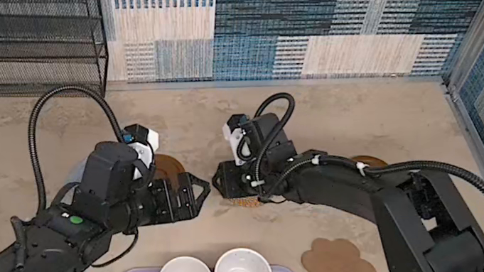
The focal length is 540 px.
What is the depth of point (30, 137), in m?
0.719
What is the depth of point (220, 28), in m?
1.157
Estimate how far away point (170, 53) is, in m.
1.200
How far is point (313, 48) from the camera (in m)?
1.211
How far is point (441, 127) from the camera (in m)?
1.145
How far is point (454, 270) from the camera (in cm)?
56.8
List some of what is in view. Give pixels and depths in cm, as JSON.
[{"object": "brown flower-shaped coaster", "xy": [335, 268], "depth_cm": 93.4}]
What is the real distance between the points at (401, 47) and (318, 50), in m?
0.184
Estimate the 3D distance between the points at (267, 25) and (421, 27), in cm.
33.4
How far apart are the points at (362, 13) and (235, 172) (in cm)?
47.3
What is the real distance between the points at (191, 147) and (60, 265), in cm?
56.4
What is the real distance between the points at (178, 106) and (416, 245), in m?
0.700
